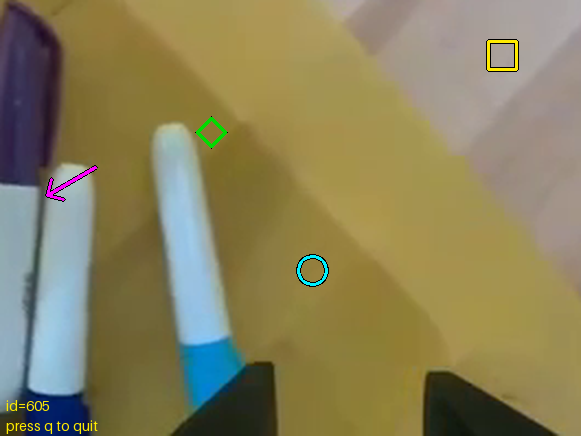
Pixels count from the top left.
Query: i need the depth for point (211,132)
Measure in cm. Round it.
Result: Its depth is about 17 cm.
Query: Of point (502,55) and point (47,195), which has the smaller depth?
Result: Point (47,195).
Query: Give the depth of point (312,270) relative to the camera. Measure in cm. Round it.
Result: Roughly 18 cm from the viewpoint.
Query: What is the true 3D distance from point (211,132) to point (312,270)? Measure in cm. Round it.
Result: Looks like 4 cm.
